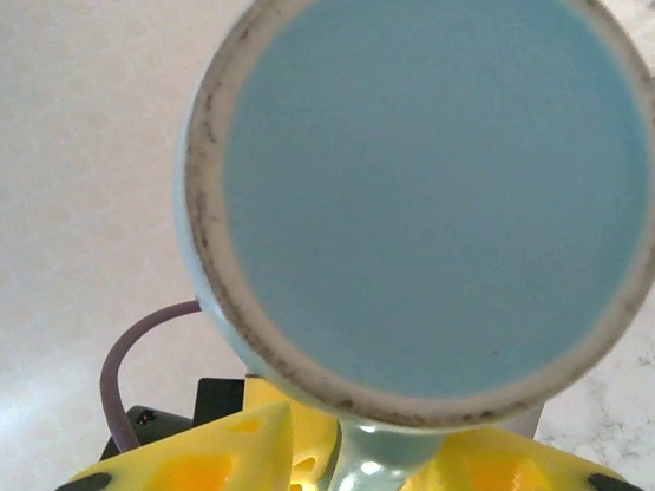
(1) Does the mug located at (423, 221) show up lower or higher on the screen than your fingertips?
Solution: higher
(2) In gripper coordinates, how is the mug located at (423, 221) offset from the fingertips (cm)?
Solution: right 0.8 cm, up 5.4 cm, back 2.4 cm
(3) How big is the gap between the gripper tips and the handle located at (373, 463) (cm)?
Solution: 1.9 cm
